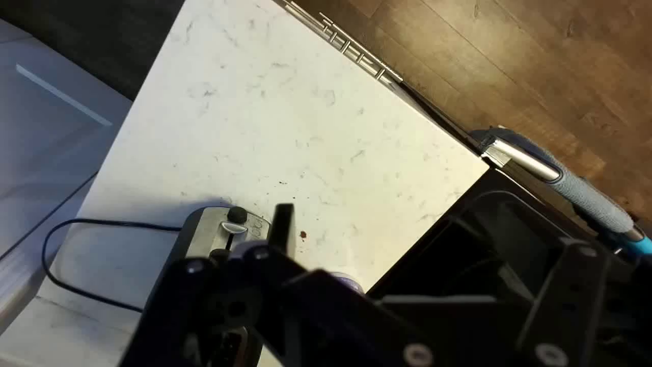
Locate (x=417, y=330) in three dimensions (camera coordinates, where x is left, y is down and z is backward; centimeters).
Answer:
(-1.8, 2.9, -7.5)

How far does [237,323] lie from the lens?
11.5 centimetres

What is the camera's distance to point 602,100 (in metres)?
1.507

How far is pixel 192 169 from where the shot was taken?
1.855 ft

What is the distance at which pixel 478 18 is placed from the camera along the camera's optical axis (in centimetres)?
135.2

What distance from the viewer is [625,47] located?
1.421 metres

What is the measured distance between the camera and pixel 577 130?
155.6cm

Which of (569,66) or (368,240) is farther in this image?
(569,66)

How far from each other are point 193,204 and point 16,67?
0.996 metres

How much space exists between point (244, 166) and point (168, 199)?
136 mm

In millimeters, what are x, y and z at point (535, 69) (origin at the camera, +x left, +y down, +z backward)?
(-797, -444, -1439)

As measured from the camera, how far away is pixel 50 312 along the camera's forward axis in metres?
0.658

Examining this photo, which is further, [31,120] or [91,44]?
[91,44]

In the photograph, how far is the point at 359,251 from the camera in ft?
2.094

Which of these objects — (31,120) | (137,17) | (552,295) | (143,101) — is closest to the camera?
(552,295)

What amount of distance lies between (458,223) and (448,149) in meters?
0.139

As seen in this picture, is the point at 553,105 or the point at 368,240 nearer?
the point at 368,240

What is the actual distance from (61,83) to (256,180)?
3.406ft

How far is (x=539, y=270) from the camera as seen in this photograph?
0.130 m

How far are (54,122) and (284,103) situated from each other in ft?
2.965

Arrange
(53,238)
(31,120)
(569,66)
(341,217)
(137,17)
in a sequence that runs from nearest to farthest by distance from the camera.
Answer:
(341,217) → (53,238) → (31,120) → (137,17) → (569,66)

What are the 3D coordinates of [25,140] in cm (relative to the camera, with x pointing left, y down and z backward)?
(76.9, -11.2, -95.1)

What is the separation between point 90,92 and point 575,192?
4.720ft
